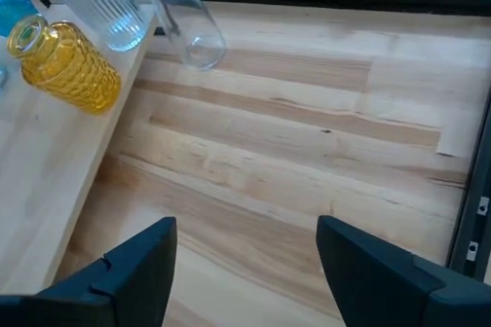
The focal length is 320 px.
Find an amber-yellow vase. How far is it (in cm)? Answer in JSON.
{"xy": [66, 69], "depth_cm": 29.5}
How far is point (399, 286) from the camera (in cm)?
6.5
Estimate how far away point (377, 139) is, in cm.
29.9
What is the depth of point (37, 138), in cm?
38.7
